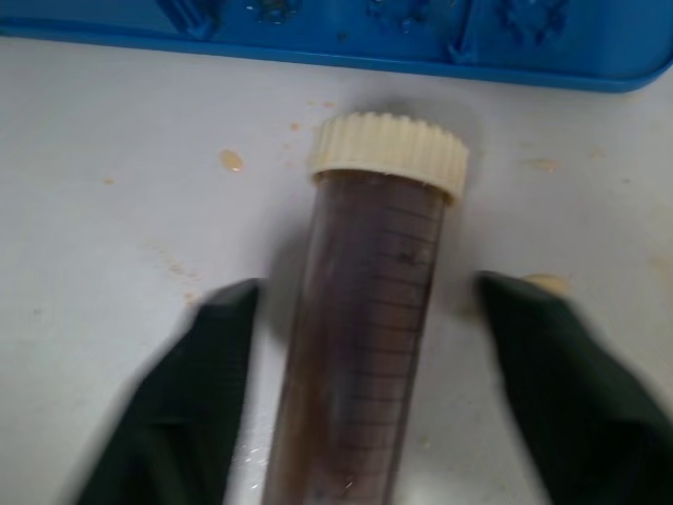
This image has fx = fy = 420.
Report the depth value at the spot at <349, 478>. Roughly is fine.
0.08 m
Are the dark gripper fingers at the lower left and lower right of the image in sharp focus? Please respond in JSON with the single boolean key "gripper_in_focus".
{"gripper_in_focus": false}
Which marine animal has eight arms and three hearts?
The octopus
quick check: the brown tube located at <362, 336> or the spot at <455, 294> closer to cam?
the brown tube located at <362, 336>
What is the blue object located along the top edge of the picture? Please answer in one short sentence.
It is part of a blue plastic tray or rack.
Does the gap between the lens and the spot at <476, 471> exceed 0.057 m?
yes
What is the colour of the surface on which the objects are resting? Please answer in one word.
White
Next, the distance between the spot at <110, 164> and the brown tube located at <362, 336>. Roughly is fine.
0.09 m
